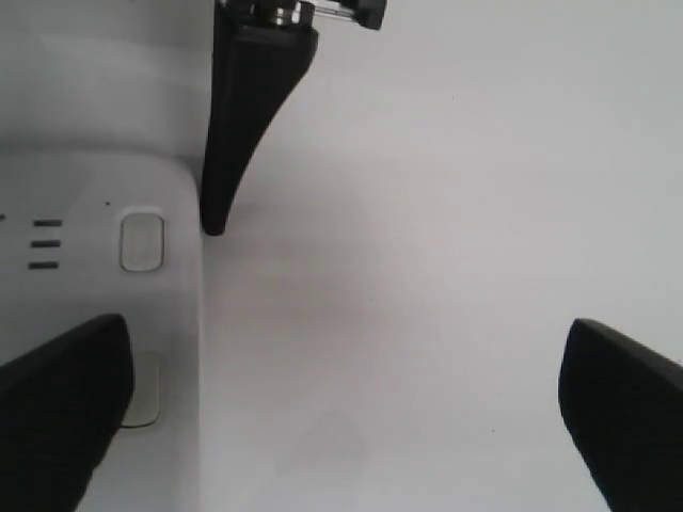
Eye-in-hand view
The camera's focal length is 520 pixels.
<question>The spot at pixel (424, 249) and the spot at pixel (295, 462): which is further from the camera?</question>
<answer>Measured from the camera, the farther of the spot at pixel (424, 249) and the spot at pixel (295, 462) is the spot at pixel (424, 249).</answer>
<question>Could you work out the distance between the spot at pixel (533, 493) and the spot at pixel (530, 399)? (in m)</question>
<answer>The spot at pixel (533, 493) and the spot at pixel (530, 399) are 0.031 m apart.</answer>
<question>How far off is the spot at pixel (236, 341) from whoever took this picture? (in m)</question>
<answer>The depth of the spot at pixel (236, 341) is 0.176 m.</answer>
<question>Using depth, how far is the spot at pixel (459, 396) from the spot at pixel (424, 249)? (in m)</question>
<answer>The actual distance between the spot at pixel (459, 396) and the spot at pixel (424, 249) is close to 0.055 m.</answer>
